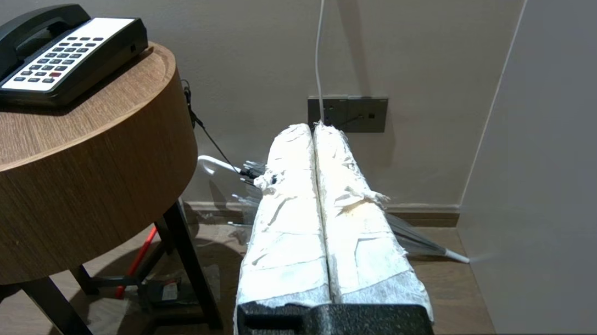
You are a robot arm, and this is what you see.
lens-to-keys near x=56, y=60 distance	44 cm
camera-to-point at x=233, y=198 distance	98 cm
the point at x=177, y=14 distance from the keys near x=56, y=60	28 cm
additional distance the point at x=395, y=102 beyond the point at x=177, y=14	11 cm
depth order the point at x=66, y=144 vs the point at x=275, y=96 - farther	the point at x=275, y=96
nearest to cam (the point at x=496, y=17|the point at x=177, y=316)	the point at x=496, y=17
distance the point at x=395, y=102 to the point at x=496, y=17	23 cm
